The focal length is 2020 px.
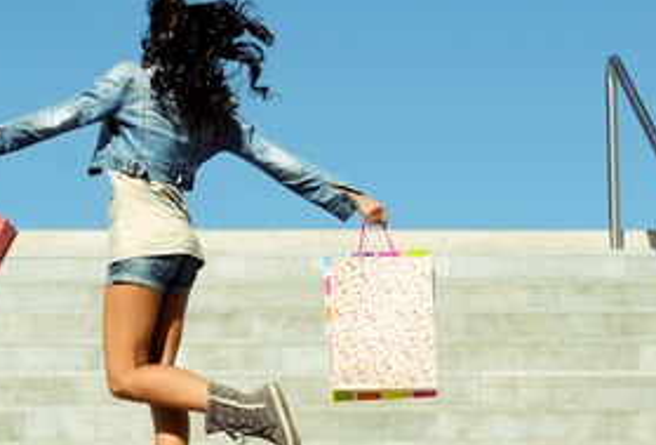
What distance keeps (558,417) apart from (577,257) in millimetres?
2110

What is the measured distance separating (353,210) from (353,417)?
57.0 inches

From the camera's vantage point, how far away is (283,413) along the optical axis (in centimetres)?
567

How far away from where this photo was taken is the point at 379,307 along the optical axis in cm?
605

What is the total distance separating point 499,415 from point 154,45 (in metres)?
2.20

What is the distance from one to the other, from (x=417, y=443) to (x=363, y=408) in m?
0.38

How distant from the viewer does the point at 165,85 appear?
229 inches

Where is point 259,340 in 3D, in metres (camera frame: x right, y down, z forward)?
(-0.28, 0.49, 8.47)

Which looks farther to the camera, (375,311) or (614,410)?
(614,410)

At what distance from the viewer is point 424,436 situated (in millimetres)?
7348

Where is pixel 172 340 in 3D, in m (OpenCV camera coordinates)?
(-0.45, 0.34, 5.92)

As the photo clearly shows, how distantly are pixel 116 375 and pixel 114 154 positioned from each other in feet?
2.12

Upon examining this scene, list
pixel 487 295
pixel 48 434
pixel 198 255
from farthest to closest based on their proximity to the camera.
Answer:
1. pixel 487 295
2. pixel 48 434
3. pixel 198 255

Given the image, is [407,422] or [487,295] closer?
[407,422]

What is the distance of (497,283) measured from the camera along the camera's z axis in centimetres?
895

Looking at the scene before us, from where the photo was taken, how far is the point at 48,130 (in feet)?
19.0

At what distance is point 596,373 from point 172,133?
2.66m

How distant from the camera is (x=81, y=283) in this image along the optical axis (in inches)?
347

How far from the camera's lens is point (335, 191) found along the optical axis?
6057mm

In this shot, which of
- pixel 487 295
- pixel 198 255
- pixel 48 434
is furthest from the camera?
pixel 487 295

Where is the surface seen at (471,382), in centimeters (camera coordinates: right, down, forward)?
(55, 62, 784)

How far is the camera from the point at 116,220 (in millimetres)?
5825
